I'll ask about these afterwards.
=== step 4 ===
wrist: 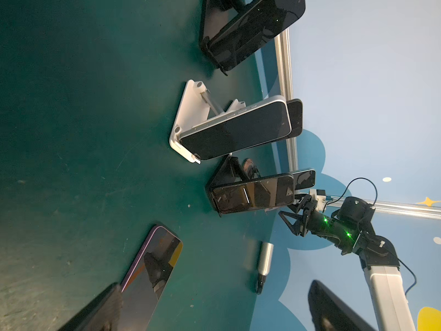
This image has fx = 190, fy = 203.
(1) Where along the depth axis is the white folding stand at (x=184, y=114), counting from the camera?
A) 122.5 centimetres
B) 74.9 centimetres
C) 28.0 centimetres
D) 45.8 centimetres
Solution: C) 28.0 centimetres
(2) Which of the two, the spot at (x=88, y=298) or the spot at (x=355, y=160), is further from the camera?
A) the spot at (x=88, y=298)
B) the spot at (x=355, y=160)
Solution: B) the spot at (x=355, y=160)
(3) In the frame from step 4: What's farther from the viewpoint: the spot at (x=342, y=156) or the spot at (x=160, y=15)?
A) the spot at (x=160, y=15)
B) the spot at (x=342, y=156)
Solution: B) the spot at (x=342, y=156)
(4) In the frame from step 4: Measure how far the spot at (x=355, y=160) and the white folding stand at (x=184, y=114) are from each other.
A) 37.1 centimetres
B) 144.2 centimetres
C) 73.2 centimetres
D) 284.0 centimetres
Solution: C) 73.2 centimetres
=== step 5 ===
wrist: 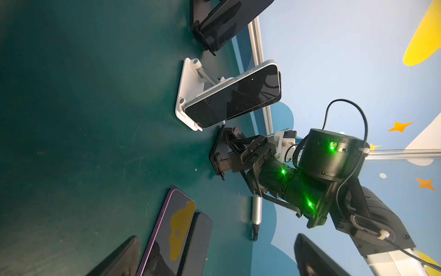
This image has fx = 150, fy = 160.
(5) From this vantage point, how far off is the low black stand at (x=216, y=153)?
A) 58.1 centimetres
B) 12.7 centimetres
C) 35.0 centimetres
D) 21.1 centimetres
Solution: C) 35.0 centimetres
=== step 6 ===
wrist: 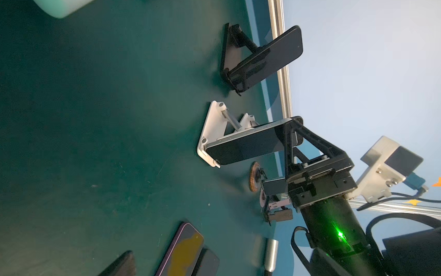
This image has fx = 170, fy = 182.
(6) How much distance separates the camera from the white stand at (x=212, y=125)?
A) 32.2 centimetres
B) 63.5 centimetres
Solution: A) 32.2 centimetres
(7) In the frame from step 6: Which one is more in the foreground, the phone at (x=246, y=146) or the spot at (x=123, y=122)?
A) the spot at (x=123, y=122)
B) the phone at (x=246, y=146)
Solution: A) the spot at (x=123, y=122)
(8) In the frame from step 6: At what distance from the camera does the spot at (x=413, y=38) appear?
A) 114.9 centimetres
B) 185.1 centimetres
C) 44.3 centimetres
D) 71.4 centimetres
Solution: C) 44.3 centimetres
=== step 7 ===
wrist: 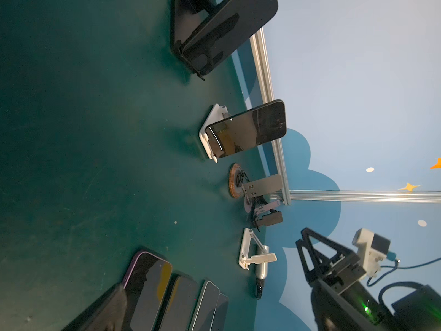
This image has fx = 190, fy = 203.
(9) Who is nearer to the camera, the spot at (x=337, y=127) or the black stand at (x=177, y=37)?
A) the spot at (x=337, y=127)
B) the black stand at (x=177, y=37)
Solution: B) the black stand at (x=177, y=37)
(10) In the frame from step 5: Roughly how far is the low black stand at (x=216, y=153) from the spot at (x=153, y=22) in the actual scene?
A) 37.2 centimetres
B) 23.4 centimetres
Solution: B) 23.4 centimetres
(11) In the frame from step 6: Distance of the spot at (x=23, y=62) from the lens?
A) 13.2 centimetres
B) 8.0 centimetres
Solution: A) 13.2 centimetres
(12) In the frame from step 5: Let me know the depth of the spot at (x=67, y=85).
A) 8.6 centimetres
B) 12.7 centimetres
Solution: B) 12.7 centimetres
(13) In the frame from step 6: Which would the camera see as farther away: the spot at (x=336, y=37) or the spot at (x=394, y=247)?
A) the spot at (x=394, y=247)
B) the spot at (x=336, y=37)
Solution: B) the spot at (x=336, y=37)
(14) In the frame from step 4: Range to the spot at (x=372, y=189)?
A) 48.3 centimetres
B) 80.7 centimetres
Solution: B) 80.7 centimetres
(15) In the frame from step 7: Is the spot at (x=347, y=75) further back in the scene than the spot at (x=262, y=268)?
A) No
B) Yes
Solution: A) No
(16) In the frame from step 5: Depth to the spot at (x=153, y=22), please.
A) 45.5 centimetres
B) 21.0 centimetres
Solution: B) 21.0 centimetres
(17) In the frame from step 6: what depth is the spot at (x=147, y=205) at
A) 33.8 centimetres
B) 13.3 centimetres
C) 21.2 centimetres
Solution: C) 21.2 centimetres
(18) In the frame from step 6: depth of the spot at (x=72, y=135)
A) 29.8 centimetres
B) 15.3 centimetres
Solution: B) 15.3 centimetres
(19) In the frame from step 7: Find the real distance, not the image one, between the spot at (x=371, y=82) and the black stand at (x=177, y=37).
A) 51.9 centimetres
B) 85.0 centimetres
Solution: A) 51.9 centimetres
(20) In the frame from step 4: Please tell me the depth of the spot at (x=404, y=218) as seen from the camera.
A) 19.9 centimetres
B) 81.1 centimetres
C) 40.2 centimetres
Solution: B) 81.1 centimetres
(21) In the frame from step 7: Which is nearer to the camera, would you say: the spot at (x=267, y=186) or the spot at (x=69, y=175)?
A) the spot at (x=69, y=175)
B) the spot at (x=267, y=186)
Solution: A) the spot at (x=69, y=175)
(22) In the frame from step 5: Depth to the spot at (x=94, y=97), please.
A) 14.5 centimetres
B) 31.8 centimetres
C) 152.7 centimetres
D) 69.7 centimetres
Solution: A) 14.5 centimetres
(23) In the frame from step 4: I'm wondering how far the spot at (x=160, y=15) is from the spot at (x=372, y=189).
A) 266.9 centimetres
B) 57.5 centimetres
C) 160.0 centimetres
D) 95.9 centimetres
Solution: D) 95.9 centimetres
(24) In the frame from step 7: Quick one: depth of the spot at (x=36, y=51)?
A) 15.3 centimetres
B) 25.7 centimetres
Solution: A) 15.3 centimetres
